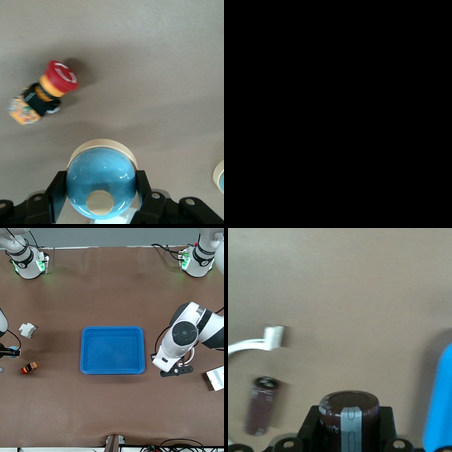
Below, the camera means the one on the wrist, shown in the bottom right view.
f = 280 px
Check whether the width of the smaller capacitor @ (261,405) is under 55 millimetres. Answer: yes
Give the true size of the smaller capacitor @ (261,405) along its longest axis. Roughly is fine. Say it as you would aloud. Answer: sixty-seven millimetres
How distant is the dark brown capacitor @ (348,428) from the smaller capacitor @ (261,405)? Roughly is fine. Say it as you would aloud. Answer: two hundred eighteen millimetres
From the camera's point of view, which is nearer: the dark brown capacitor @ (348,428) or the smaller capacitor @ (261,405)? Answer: the dark brown capacitor
